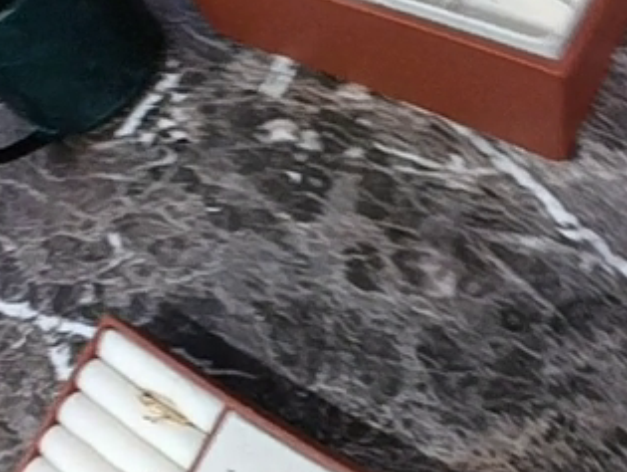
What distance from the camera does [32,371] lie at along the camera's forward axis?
26.9 cm

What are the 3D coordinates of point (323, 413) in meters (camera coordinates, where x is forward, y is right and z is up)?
(0.225, 0.003, -0.060)

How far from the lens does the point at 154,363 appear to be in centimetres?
22.9

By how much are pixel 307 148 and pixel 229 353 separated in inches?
3.33

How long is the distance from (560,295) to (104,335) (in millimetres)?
159

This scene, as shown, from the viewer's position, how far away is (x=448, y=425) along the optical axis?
211 millimetres

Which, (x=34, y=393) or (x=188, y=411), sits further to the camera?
(x=34, y=393)

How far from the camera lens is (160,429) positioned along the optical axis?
0.218m

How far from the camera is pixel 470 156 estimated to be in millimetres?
243

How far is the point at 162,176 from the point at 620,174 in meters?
0.182

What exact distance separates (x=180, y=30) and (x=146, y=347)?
0.160m

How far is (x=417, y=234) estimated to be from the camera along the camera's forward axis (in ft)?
0.783

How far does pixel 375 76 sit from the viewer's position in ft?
0.826

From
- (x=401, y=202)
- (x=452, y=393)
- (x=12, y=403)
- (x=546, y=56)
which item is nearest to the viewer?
(x=546, y=56)

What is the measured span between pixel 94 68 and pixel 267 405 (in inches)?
6.11

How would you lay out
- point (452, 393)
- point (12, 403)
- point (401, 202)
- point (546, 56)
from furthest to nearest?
point (12, 403), point (401, 202), point (452, 393), point (546, 56)

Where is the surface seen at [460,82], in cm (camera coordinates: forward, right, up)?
(21.8, 4.9, 5.1)

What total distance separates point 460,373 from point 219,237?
0.106 m

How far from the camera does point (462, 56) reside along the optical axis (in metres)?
0.203

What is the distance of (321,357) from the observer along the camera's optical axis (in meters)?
0.233

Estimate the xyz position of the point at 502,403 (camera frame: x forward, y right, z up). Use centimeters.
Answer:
(20.8, 5.9, -5.4)

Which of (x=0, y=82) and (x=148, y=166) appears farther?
(x=148, y=166)

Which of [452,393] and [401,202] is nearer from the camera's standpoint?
[452,393]
